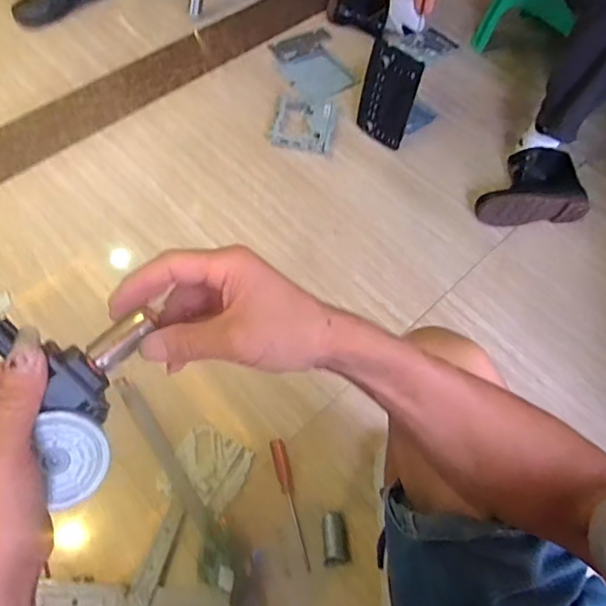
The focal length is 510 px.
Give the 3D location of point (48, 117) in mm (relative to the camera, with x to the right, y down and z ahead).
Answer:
(-549, -401, 1103)

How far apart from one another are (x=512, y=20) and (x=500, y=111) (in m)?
0.34

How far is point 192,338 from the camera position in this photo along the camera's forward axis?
310 mm

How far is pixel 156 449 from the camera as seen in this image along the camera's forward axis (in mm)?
794

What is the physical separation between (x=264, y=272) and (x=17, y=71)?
1.14 m

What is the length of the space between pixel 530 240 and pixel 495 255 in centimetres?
7.8

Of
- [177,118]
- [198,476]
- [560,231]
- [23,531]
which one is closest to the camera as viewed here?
[23,531]

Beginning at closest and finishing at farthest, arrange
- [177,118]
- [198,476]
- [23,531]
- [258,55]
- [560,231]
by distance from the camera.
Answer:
[23,531]
[198,476]
[560,231]
[177,118]
[258,55]

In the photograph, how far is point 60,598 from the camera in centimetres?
68.1

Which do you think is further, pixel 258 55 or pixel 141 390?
pixel 258 55

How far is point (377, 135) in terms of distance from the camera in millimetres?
1100

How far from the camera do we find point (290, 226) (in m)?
1.01

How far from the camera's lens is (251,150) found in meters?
1.09

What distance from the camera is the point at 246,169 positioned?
3.524ft

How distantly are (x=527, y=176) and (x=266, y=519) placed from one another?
0.83 meters

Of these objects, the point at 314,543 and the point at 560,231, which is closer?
the point at 314,543

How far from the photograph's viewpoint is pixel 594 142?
1.04 meters

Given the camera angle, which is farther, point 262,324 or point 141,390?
point 141,390

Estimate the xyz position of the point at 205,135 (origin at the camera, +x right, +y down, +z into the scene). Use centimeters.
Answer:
(-21.1, -36.1, 110.6)

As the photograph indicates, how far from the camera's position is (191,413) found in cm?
81.9

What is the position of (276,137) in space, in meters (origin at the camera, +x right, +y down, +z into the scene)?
(-0.058, -0.358, 1.106)

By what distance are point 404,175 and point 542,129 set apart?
10.64 inches
